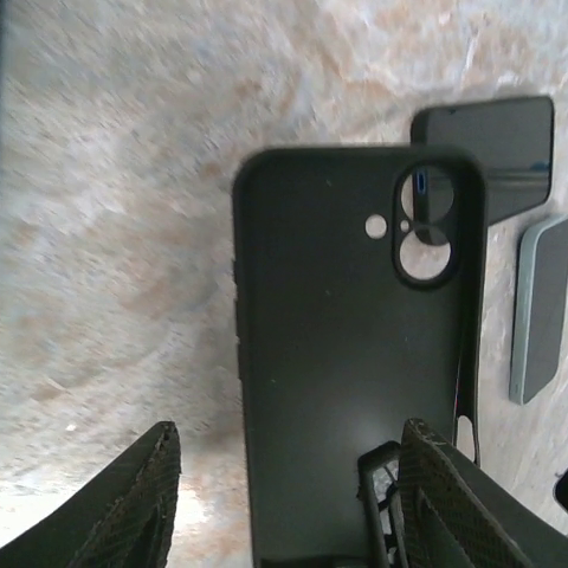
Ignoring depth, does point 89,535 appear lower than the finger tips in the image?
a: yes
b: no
a

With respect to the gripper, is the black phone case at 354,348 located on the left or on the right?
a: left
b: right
b

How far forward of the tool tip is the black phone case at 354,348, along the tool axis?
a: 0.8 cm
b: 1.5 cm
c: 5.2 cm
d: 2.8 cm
c

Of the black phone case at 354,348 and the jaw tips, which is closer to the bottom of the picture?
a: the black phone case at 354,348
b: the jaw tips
b

